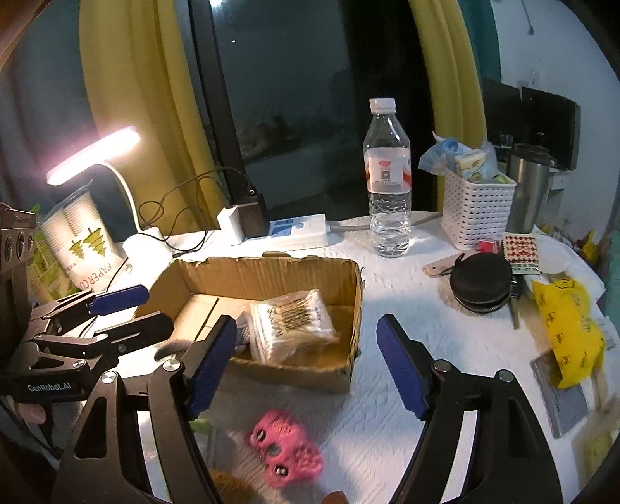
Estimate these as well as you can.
**Question:** Find the difference in distance from the camera, the surface at (x=163, y=94) versus the surface at (x=387, y=213). Answer in cm. Answer in JSON.
**Answer:** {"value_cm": 11.9}

**Question:** Find the difference in distance from the camera, the surface at (x=192, y=67) versus the surface at (x=250, y=392). Answer in cm. Answer in JSON.
**Answer:** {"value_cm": 30.7}

**Question:** For this image, determine the depth of the surface at (x=395, y=59). Answer in cm. Answer in JSON.
**Answer:** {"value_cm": 64.1}

**Question:** Tell me the distance from the viewpoint to the surface at (x=214, y=191). Answer in cm. Answer in JSON.
**Answer:** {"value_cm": 58.7}

**Question:** camera to the surface at (x=285, y=72) distance pls
Answer in cm. Answer in JSON.
**Answer:** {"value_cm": 61.5}

**Question:** If you stretched a string from the surface at (x=163, y=94) straight to the surface at (x=285, y=72), how long would it be? Answer in cm. Answer in JSON.
**Answer:** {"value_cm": 39.7}

